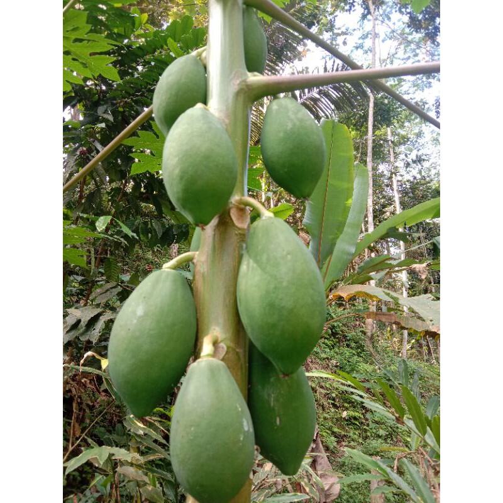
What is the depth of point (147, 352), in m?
0.480
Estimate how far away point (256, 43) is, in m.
0.667
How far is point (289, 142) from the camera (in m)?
0.559
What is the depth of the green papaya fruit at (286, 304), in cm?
45.1
